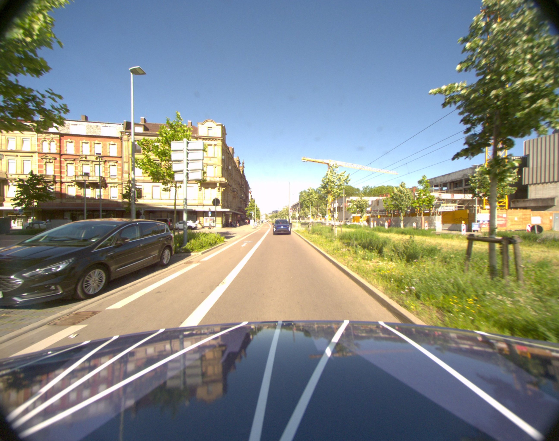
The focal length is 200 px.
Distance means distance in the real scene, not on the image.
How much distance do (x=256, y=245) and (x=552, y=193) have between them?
189 ft

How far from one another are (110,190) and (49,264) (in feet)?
127

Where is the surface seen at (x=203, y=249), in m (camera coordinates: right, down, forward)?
(-4.21, 1.47, 10.68)

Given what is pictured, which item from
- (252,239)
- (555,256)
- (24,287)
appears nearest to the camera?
(24,287)

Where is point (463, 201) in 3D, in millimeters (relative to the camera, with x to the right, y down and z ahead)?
(41192, -4786, 44316)

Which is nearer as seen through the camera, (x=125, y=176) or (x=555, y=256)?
(x=555, y=256)

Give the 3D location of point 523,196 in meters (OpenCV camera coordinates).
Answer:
(54.72, -5.96, 44.28)

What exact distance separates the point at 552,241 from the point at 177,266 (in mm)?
20566

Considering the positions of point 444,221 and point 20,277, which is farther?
point 444,221

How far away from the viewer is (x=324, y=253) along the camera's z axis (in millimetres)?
8747

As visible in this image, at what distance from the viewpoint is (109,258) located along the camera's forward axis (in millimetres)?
4562

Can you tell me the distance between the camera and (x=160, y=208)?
34138mm

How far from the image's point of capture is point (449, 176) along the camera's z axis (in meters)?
58.9

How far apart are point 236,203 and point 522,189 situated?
6745cm

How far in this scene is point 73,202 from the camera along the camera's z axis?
106 ft

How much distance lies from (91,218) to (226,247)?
3436 centimetres

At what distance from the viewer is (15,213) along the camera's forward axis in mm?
28840

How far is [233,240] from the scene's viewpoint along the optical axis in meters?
16.4

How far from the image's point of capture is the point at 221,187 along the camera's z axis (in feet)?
116

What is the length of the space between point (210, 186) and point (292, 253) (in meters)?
30.0

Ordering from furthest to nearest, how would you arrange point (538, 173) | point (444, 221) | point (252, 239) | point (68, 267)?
point (538, 173) > point (444, 221) > point (252, 239) > point (68, 267)

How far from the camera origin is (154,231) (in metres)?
6.56

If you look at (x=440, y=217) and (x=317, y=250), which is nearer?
(x=317, y=250)
